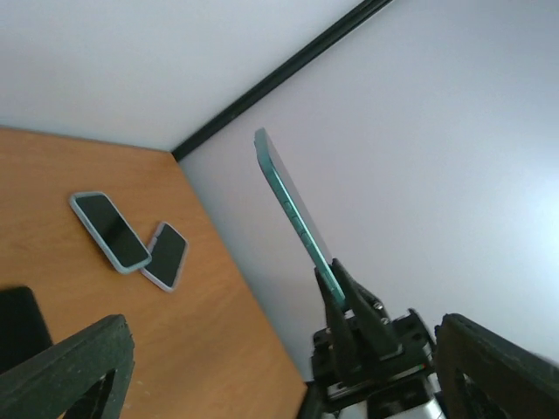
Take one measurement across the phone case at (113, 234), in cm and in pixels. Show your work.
Physical size ~ 15.8 cm
Edges: (82, 192), (138, 268)
Apparent size = sqrt((138 - 82)**2 + (268 - 192)**2) = 94 px
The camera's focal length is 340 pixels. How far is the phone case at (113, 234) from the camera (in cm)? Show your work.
Distance = focal length * physical size / apparent size = 340 * 15.8 / 94 = 57.1 cm
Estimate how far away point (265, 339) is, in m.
0.815
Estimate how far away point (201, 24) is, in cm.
56.5
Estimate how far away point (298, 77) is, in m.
0.866
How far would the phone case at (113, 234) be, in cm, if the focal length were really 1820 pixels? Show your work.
Distance = focal length * physical size / apparent size = 1820 * 15.8 / 94 = 305.9 cm
